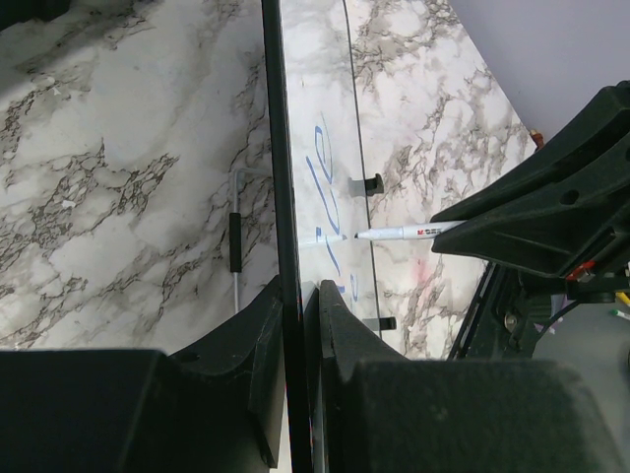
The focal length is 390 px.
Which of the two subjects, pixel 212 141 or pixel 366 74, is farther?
pixel 366 74

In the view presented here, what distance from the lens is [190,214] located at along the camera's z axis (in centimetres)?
32.4

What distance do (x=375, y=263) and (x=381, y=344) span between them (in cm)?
35.3

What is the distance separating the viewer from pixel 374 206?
1.477 feet

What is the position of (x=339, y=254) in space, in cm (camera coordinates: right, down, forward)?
(1.1, 0.7, 19.6)

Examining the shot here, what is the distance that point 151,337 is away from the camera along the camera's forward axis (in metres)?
0.29

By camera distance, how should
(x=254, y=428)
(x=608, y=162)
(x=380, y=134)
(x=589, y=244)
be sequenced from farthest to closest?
(x=380, y=134) → (x=589, y=244) → (x=608, y=162) → (x=254, y=428)

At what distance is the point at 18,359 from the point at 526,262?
26.2cm

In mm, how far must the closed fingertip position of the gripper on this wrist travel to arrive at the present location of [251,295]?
203

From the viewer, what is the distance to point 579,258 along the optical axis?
0.23 metres

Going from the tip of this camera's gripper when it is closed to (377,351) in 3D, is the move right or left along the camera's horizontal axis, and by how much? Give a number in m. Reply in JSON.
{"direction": "right", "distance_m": 0.019}

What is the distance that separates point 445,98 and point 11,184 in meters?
0.54

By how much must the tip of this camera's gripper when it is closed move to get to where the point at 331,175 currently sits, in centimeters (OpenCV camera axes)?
(1.3, -5.2, 5.0)

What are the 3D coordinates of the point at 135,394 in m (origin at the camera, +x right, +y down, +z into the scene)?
(-0.016, 0.014, 0.034)

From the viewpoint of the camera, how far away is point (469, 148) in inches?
23.15

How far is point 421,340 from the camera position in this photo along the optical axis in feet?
1.50

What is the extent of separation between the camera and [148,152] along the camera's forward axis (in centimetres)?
31.3

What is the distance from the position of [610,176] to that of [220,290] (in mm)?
276

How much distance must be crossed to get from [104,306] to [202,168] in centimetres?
13.7

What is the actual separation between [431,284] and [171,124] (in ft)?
1.13

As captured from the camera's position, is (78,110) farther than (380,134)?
No

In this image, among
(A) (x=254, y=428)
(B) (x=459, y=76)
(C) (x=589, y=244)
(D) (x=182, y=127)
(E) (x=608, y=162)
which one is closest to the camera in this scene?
(A) (x=254, y=428)

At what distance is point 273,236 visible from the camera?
36.6 centimetres

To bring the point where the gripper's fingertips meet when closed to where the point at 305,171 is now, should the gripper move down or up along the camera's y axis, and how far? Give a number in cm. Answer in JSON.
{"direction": "up", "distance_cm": 4.4}

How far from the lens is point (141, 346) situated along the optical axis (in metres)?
0.29

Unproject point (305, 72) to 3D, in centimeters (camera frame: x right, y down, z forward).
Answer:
(-0.5, -7.2, 16.3)

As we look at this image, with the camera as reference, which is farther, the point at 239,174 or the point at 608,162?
the point at 239,174
